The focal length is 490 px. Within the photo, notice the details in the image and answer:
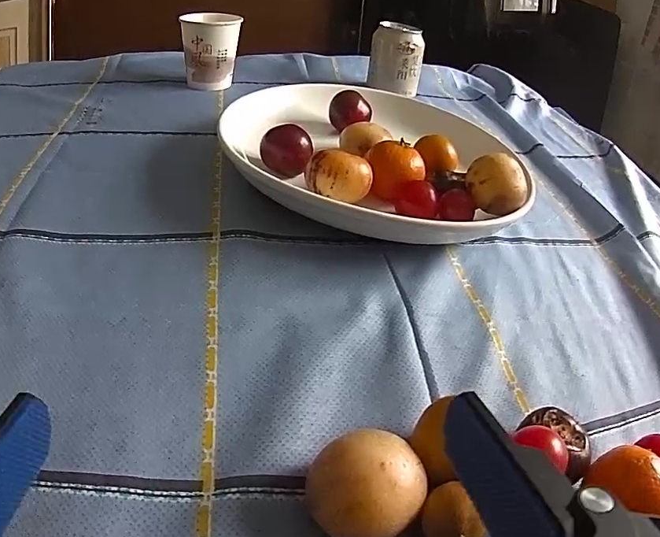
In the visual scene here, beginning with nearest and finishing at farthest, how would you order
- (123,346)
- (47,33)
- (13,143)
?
(123,346) → (13,143) → (47,33)

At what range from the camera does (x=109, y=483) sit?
0.530 ft

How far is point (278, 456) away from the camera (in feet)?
0.615

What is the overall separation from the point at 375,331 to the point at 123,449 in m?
0.139

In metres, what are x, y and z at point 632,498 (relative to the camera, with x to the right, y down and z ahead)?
(0.125, 0.089, 0.150)

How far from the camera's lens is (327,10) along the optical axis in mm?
1242

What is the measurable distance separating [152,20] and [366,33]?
598mm

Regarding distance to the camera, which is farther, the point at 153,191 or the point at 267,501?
the point at 153,191

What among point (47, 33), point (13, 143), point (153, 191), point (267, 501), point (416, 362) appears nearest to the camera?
point (267, 501)

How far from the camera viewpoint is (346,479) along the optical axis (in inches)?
6.21

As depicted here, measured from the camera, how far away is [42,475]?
155 mm

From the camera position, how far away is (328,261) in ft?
0.968

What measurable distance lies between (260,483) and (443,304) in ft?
0.503

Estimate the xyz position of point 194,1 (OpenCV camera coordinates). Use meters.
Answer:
(-0.346, -0.739, 1.149)

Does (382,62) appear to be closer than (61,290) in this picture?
No

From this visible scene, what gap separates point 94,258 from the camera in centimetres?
26.2

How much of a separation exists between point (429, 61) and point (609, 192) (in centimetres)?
99.1

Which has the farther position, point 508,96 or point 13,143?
point 508,96

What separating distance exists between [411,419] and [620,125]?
1768 mm

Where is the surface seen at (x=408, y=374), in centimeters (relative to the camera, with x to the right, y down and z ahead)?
(4.0, 5.2, 23.5)

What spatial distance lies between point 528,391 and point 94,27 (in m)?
1.355

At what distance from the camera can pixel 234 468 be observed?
0.180m

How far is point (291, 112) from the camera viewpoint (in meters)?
0.439
